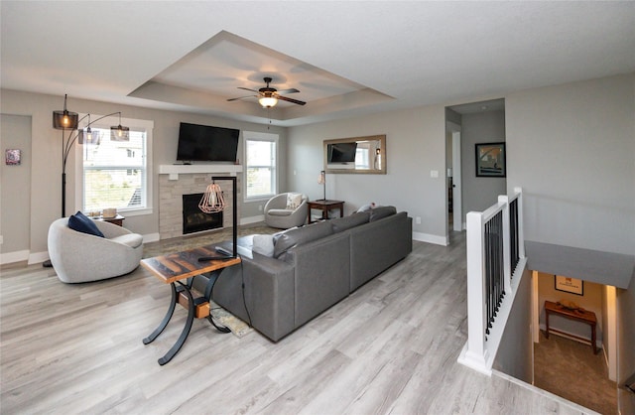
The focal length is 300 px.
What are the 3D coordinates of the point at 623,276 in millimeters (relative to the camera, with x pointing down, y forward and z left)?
(880, 3775, -3904)

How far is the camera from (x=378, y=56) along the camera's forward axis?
119 inches

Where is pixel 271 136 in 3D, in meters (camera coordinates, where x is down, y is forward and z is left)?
(-1.81, 7.54, 1.18)

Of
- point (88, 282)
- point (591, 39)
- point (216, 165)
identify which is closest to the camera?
point (591, 39)

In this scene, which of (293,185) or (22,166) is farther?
(293,185)

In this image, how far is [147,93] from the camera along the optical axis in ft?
15.3

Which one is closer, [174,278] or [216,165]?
[174,278]

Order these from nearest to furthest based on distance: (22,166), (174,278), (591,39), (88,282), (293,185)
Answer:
(174,278), (591,39), (88,282), (22,166), (293,185)

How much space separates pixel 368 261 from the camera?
348 centimetres

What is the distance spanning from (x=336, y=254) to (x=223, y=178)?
1.29 metres

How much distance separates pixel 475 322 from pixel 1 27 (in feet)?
14.2

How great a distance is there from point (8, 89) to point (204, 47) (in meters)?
3.09

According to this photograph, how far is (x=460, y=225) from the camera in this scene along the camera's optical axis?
6.38 m

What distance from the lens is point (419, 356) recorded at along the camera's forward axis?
2203 mm

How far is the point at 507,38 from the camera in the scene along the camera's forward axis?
8.66ft

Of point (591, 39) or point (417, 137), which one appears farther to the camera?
point (417, 137)

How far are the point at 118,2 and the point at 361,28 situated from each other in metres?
1.78

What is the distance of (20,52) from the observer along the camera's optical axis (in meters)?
2.88

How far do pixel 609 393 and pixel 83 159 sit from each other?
8419 mm

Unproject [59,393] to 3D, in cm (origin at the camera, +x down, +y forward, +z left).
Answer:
(116, 184, 161)

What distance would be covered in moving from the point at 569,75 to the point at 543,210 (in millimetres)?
1802

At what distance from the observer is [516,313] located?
323cm

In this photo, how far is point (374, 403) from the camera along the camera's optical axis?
1.76 m
